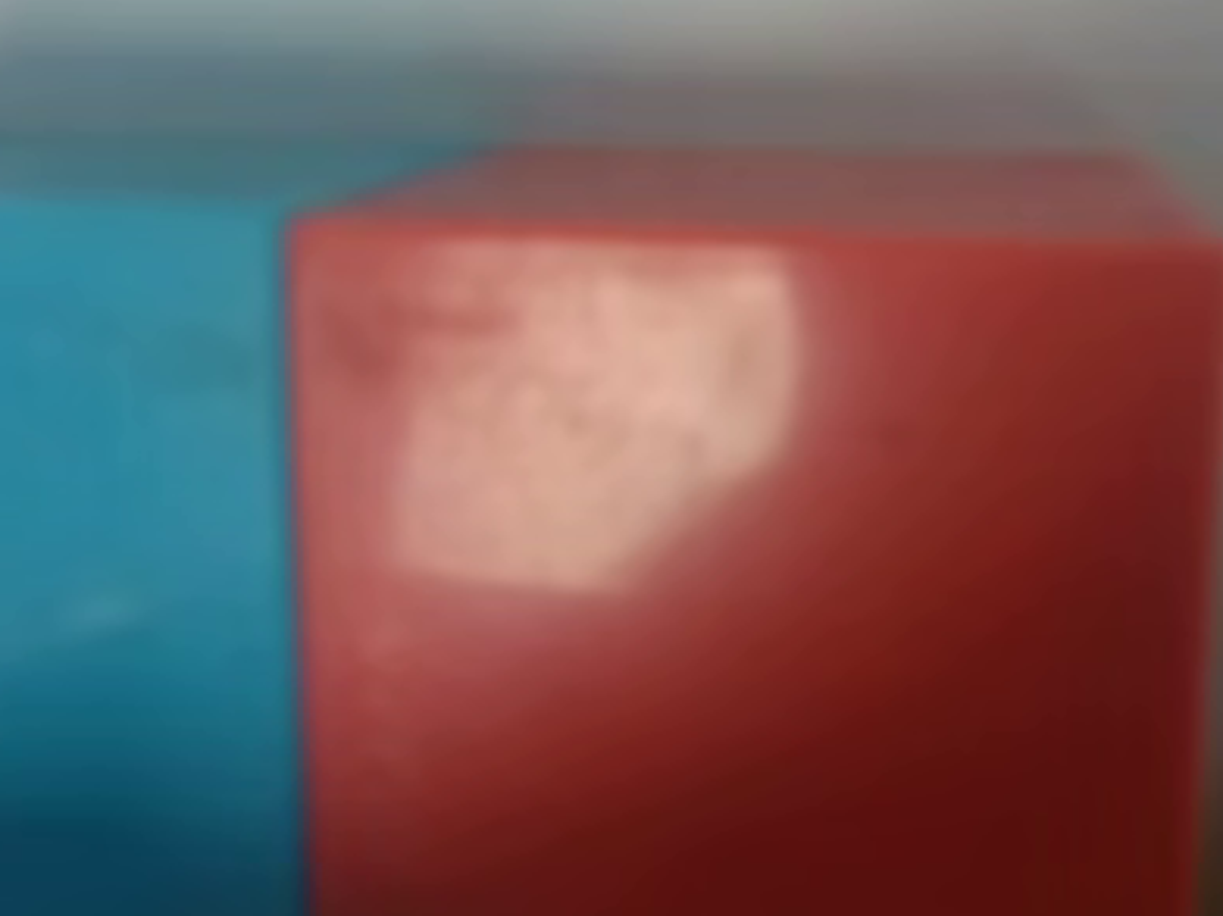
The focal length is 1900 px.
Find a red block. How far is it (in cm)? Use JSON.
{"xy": [758, 498], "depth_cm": 8.6}
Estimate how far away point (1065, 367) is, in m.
0.083
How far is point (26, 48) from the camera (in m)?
0.135
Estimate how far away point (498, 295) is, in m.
0.086
